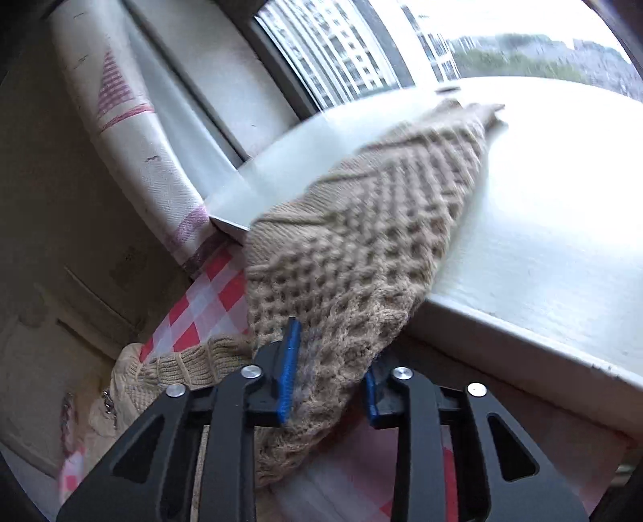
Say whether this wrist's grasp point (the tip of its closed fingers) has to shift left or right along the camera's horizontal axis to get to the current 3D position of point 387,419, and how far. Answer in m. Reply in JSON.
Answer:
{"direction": "right", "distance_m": 0.019}

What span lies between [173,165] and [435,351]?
1.469 ft

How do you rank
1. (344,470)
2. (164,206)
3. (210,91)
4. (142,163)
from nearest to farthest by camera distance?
1. (344,470)
2. (142,163)
3. (164,206)
4. (210,91)

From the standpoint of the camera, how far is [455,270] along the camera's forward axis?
10.0cm

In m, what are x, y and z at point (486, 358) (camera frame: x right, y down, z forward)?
(0.084, 0.046, 0.101)

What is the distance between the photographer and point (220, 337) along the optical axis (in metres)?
0.234

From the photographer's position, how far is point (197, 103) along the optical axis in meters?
0.502

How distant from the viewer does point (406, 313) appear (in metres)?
0.089

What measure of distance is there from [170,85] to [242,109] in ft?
0.759

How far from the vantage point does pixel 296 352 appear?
96mm

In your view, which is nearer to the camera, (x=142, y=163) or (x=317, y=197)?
(x=317, y=197)

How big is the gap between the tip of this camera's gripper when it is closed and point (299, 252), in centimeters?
4.8

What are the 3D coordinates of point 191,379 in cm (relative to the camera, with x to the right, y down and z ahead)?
(-14.6, 12.4, 23.3)

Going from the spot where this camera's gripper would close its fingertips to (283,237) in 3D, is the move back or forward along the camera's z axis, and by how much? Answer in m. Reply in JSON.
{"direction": "forward", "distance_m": 0.027}

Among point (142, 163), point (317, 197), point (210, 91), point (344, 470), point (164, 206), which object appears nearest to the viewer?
point (344, 470)

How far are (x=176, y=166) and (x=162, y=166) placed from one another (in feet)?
0.091

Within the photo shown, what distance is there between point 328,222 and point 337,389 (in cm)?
9.4

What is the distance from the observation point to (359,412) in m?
0.143

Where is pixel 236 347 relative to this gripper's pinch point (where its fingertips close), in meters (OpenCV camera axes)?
(-0.081, 0.037, 0.086)

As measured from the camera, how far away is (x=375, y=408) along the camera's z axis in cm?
6.7

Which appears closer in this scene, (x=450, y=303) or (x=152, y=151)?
(x=450, y=303)

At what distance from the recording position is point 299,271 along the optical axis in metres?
0.134

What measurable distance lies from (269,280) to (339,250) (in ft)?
0.169

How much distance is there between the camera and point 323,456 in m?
0.133

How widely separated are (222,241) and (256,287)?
13.80 inches

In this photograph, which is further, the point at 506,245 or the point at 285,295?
the point at 285,295

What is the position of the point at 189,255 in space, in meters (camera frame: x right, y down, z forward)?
(-0.256, -0.025, 0.438)
